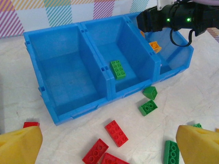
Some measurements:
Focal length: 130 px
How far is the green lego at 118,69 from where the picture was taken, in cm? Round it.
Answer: ~44 cm.
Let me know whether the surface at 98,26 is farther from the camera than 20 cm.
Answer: Yep.
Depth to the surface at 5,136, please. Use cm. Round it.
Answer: ~7 cm.
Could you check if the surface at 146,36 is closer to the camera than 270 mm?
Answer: Nope.
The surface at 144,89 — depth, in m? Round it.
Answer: ~0.45 m.
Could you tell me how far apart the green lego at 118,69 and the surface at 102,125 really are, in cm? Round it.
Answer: ~18 cm.
